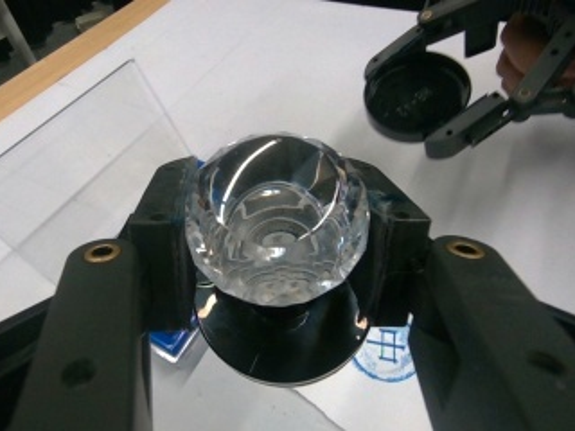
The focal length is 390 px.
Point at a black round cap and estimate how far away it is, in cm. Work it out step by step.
Location: (417, 90)
Edge pixels: (372, 124), (456, 62)
Size in the image = sqrt((456 - 372)^2 + (124 - 62)^2) = 104 px
Physical size: about 5.6 cm
Depth = focal length * physical size / size in the image = 390 * 5.6 / 104 = 21.0 cm
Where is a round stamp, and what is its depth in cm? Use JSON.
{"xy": [383, 360], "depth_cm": 21.2}
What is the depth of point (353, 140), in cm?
32.7
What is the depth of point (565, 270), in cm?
23.7
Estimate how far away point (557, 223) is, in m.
0.259
